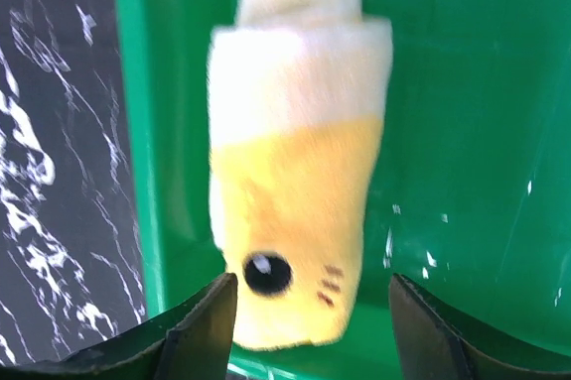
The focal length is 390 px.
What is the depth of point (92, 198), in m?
0.25
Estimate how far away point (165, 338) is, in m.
0.09
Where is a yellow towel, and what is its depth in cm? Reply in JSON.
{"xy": [298, 74], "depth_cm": 12.0}
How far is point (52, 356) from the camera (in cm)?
32.2
